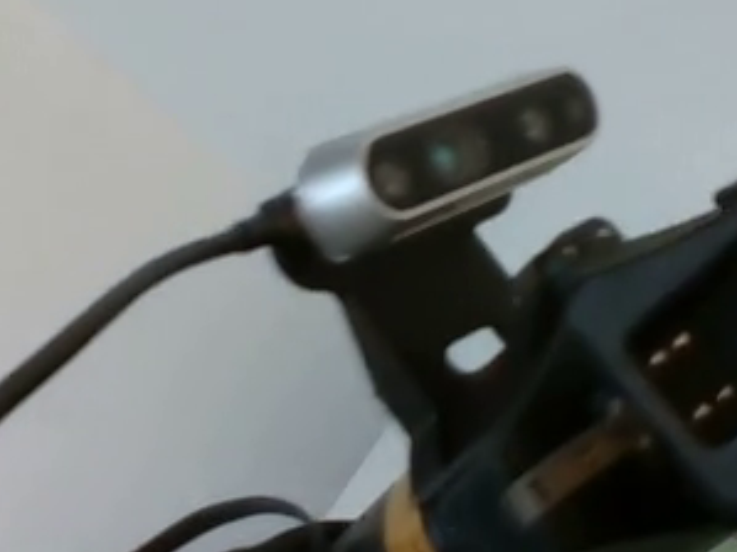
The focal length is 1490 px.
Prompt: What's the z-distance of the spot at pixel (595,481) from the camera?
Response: approx. 0.26m

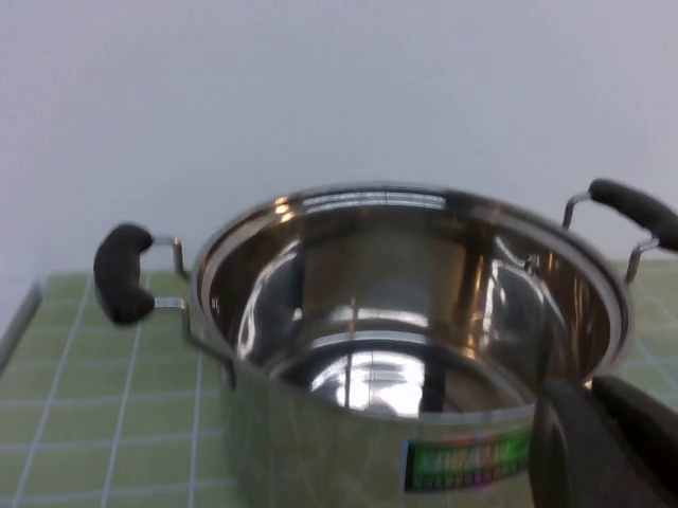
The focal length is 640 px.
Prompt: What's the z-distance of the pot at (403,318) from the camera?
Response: approx. 0.49m

